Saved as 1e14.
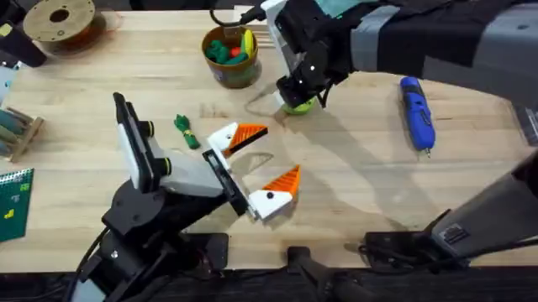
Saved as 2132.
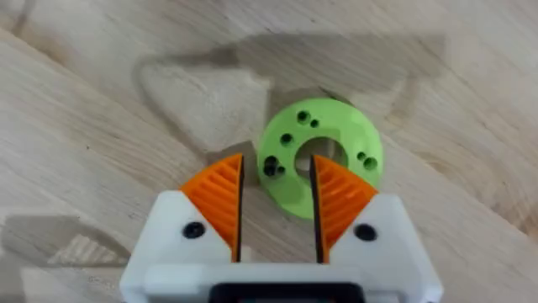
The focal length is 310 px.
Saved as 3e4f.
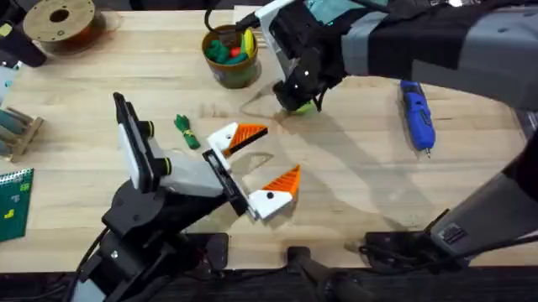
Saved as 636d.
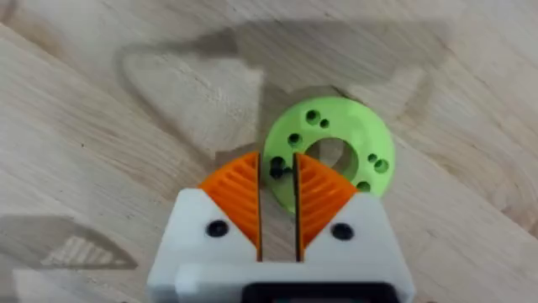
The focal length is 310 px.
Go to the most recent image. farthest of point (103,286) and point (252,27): point (103,286)
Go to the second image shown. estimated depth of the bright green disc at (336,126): 8.2 in
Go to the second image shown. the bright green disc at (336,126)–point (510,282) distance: 8.4 in
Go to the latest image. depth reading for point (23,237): 9.2 in
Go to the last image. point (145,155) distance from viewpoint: 8.7 in
